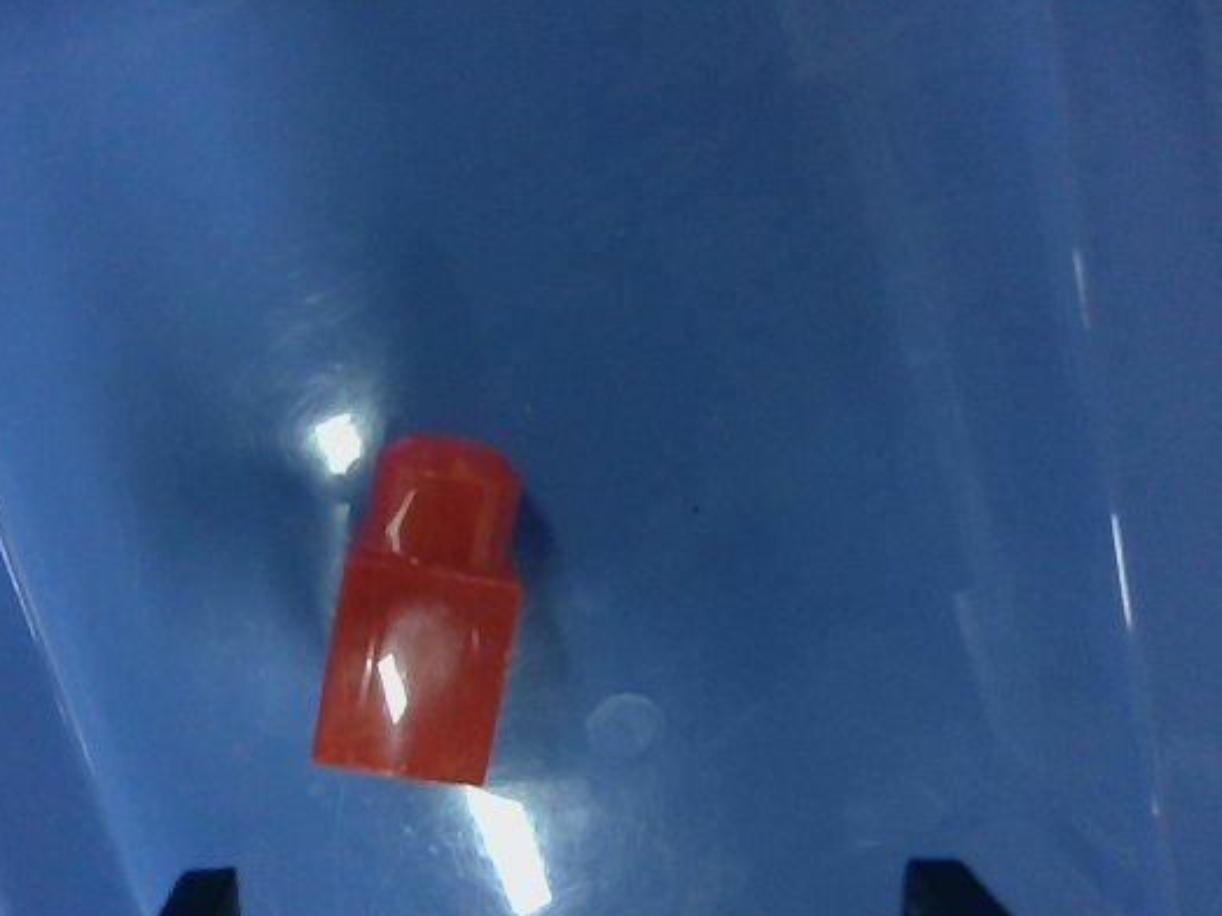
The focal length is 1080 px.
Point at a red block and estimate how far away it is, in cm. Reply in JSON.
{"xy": [431, 590], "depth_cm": 18.6}
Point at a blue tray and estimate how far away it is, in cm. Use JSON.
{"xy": [804, 248], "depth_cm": 20.7}
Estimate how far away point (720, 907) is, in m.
0.233
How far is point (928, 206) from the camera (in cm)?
20.6
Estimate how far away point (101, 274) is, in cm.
20.1
